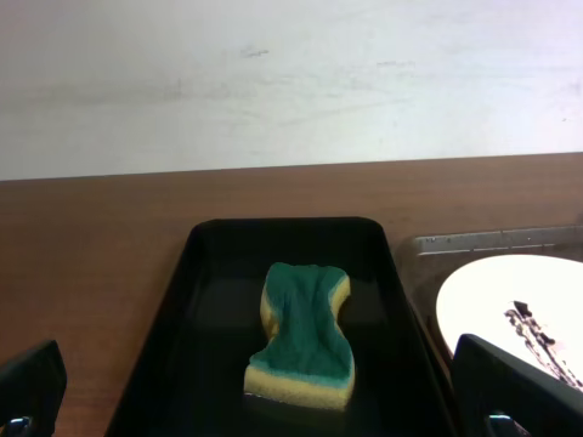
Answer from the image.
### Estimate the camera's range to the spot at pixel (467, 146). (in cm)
63.2 cm.

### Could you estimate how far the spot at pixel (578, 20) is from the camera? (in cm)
54.8 cm.

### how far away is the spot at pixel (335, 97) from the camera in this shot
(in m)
0.589 m.

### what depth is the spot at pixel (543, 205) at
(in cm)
49.4 cm.

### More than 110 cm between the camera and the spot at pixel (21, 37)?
Nope.

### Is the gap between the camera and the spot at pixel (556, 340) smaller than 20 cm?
Nope.

